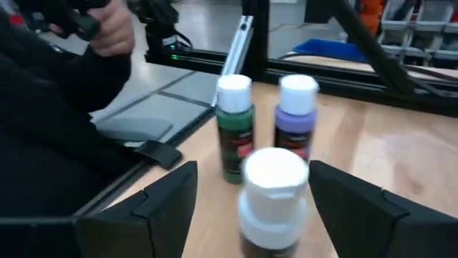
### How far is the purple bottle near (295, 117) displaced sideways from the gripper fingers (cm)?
3.9 centimeters right

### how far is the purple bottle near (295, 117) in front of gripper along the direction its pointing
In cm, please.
7.2 centimeters

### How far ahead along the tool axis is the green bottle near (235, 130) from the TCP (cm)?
8.0 centimeters

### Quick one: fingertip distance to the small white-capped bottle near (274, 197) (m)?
0.020 meters

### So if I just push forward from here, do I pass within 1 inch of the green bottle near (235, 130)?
Yes

